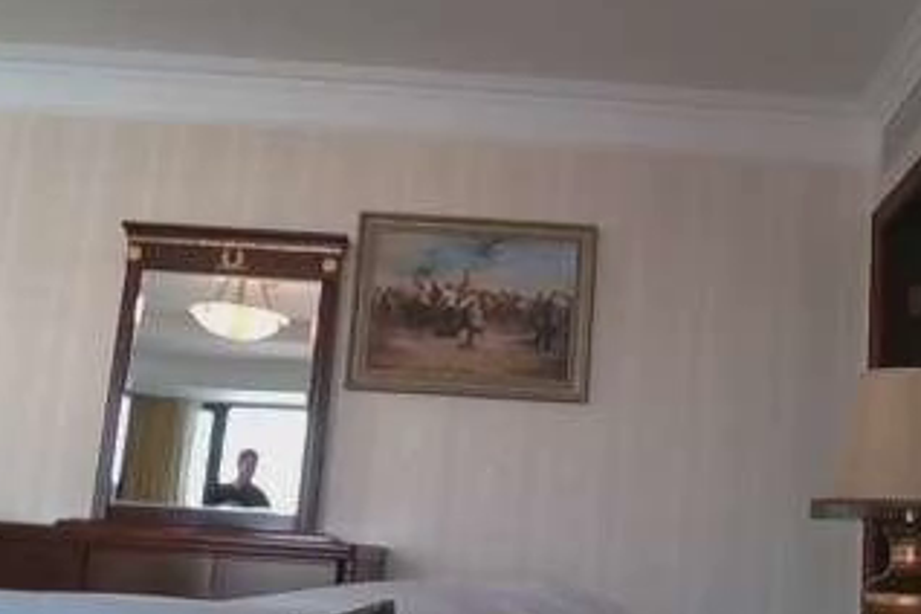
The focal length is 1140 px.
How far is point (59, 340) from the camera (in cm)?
371.1
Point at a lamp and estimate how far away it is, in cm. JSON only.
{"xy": [241, 314], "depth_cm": 370.2}
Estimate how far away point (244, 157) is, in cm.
383.9
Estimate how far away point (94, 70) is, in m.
3.861
